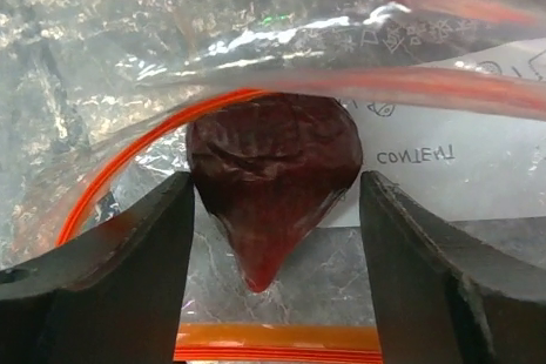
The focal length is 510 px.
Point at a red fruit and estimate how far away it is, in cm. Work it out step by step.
Pixel: (275, 154)
Edges: (213, 214), (357, 135)
Span in pixels = sqrt((357 - 213)**2 + (214 - 135)**2) = 164 px
True span ~ 4.6 cm
Depth = focal length * true span / span in pixels = 510 * 4.6 / 164 = 14.3 cm
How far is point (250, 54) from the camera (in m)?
0.160
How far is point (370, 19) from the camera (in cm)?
15.8
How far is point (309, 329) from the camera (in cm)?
16.4
